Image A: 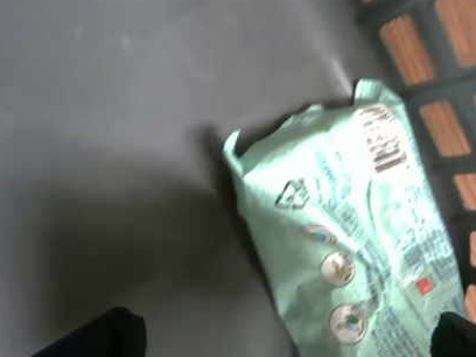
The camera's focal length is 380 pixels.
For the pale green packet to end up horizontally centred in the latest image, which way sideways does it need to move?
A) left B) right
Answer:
A
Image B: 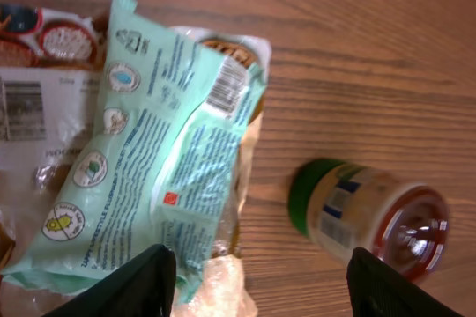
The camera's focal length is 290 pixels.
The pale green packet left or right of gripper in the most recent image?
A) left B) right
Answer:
A
